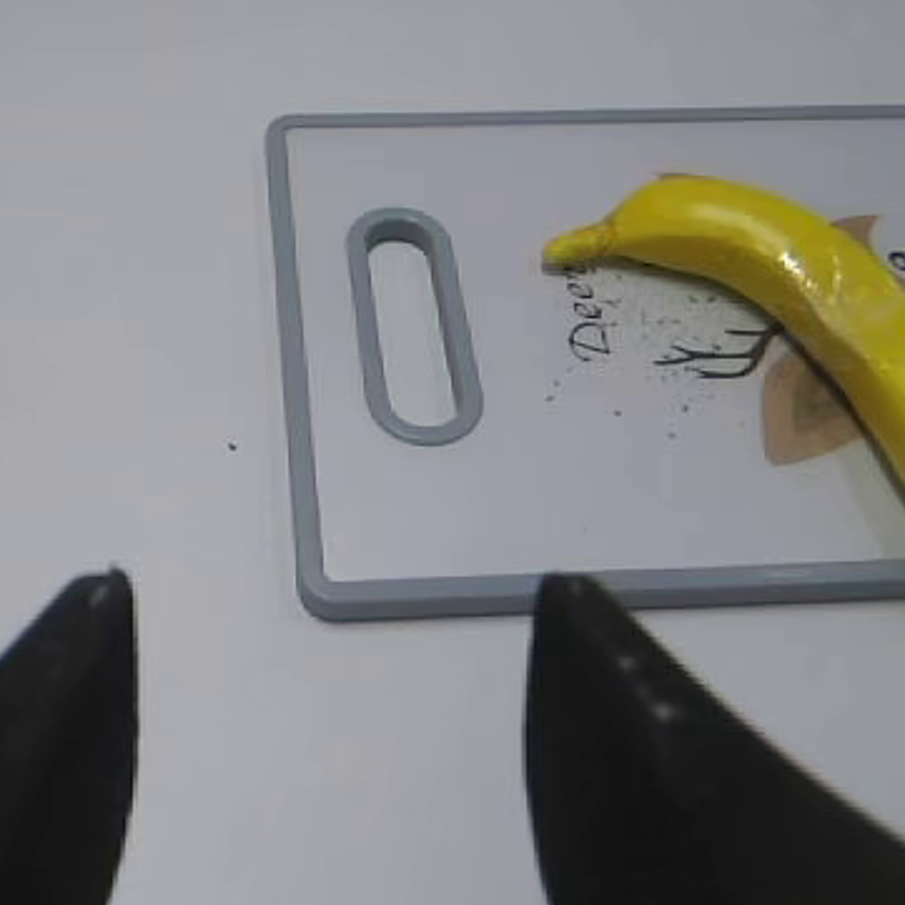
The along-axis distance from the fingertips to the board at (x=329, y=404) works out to 11 in.
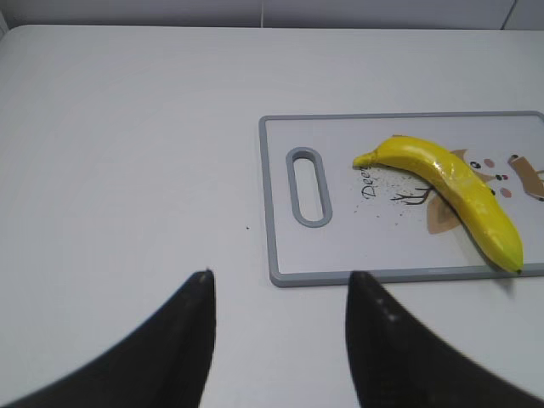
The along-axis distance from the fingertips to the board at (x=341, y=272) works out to 9 in.
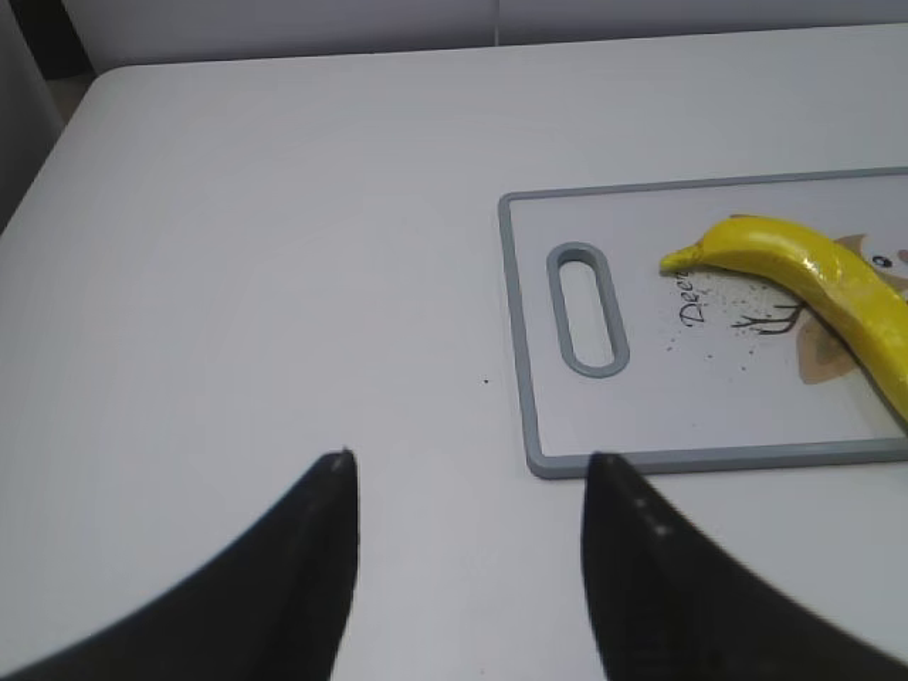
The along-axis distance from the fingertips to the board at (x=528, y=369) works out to 11 in.
